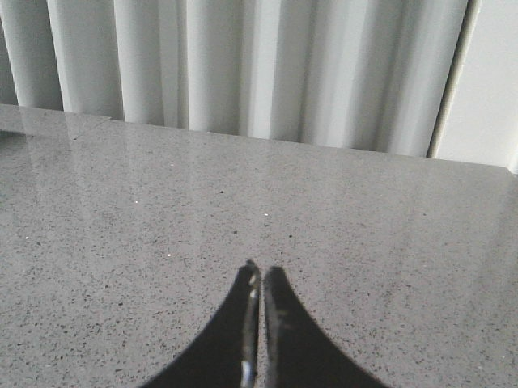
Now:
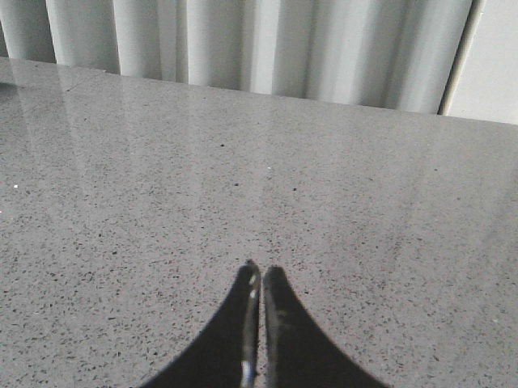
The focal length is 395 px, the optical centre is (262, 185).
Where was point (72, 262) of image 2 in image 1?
[81, 314]
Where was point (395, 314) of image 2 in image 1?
[385, 362]
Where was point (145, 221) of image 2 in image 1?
[149, 271]
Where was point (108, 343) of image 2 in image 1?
out of view
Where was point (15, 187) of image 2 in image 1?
[27, 238]
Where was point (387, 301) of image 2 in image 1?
[378, 349]
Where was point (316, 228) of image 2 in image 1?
[310, 275]
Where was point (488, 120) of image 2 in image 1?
[475, 163]
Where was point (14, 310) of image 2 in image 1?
[27, 363]
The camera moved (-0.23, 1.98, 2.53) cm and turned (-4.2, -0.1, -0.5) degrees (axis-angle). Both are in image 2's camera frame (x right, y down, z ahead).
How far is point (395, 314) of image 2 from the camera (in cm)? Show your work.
In image 1: (385, 362)
Lens distortion: small
Corrected for the turn = (385, 362) rotated by (4.2, 0.1, 0.5) degrees = (381, 329)
Shift in y = 329 − 314 = 15 px
Pixels from centre = 329 − 185 = 144 px
Depth = (focal length × move down − pixels from centre × move ahead) / shift = (395 × 1.98 − 144 × 2.53) / 15 = (782.1 − 364.32) / 15 = 417.78 / 15 = 27.9 cm
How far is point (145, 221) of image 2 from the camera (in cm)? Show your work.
In image 1: (149, 271)
Lens distortion: small
Corrected for the turn = (149, 271) rotated by (4.2, 0.1, 0.5) degrees = (151, 240)
Shift in y = 240 − 221 = 19 px
Pixels from centre = 240 − 185 = 55 px
Depth = (focal length × move down − pixels from centre × move ahead) / shift = (395 × 1.98 − 55 × 2.53) / 19 = (782.1 − 139.15) / 19 = 642.95 / 19 = 33.8 cm
